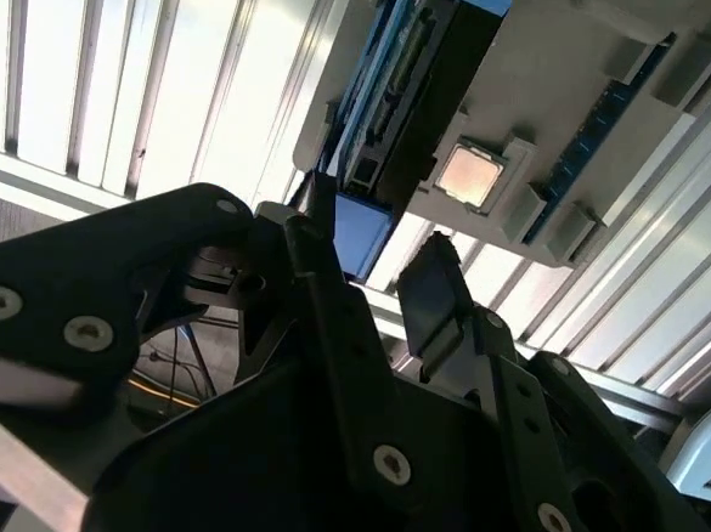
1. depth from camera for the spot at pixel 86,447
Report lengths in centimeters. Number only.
6.1
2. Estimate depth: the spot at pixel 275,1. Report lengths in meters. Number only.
0.265
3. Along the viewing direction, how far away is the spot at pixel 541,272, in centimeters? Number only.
36.1
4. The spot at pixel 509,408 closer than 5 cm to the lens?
no
